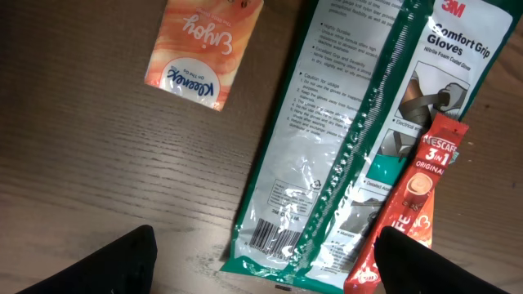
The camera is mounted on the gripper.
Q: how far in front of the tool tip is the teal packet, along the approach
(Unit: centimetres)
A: Roughly 10.3 cm.
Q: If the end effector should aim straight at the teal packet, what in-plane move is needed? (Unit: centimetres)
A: Right 6.0 cm; up 0.4 cm.
